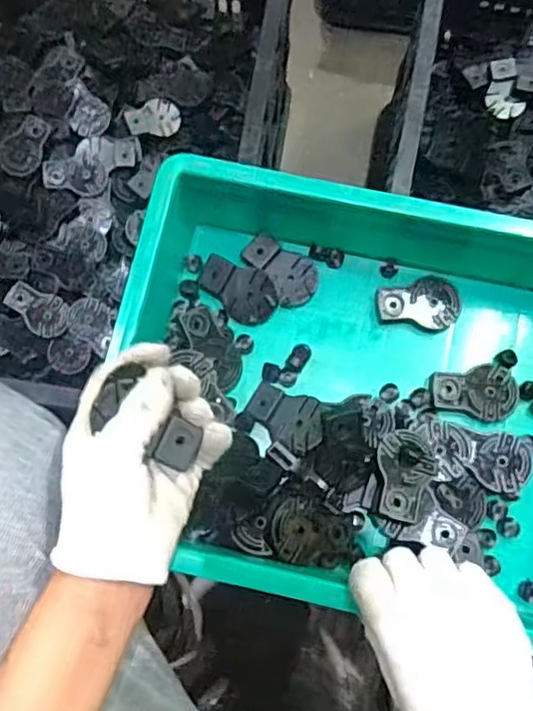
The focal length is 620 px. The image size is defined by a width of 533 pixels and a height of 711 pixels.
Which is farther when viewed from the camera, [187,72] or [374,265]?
[187,72]

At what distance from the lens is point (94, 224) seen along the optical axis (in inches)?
24.76

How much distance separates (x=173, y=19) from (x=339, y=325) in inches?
17.95

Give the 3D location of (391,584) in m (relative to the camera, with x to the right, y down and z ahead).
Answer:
(0.071, 0.130, 0.353)

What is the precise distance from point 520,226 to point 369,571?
0.265m

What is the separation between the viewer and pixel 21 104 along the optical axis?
24.87 inches

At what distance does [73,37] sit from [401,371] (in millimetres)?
519

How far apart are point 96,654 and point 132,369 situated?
0.149 m

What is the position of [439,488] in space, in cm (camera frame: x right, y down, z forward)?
(12.0, 9.3, 43.2)

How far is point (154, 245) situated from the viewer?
1.354 ft

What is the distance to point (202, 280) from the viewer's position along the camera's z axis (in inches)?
18.66

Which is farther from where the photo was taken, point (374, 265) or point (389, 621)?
point (374, 265)

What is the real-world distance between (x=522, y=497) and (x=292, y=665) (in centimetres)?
37.9

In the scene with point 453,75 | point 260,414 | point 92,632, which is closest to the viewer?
point 92,632

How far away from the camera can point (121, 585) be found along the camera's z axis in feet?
1.051

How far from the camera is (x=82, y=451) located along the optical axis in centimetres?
33.4

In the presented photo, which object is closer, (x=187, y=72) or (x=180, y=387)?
(x=180, y=387)

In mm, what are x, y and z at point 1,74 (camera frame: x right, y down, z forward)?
(-272, -288, 641)

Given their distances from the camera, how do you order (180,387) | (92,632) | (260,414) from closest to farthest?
(92,632) < (180,387) < (260,414)

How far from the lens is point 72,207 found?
62.6 cm

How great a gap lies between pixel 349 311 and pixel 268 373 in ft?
0.259

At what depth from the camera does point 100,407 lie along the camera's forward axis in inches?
13.44

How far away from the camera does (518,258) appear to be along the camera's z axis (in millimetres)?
464
